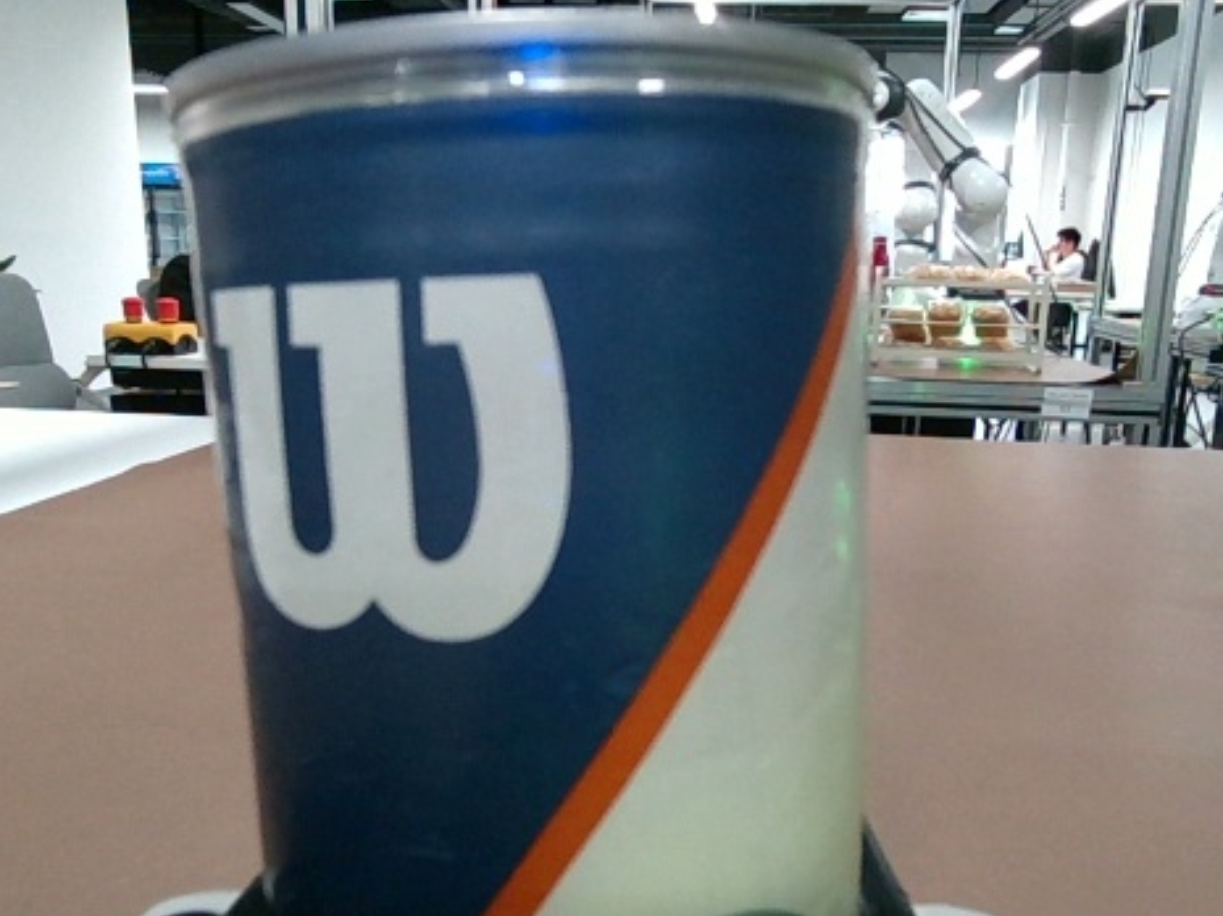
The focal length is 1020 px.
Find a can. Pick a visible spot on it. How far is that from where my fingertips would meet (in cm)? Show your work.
Where the fingertips would meet: at (593, 873), depth ≈ 16.4 cm
Can: at (535, 277), depth ≈ 8.1 cm
Forward = object depth - fingertip depth = 8.1 - 16.4 = -8.3 cm
Right of the fingertips ≈ 0.1 cm
Down from the fingertips ≈ -7.9 cm
Straight-line distance = √(forward² + right² + down²) = √((-8.3)² + 0.1² + (-7.9)²) = 11.5 cm
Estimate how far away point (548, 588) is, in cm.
8.6
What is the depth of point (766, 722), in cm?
9.5
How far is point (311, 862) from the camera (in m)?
0.098
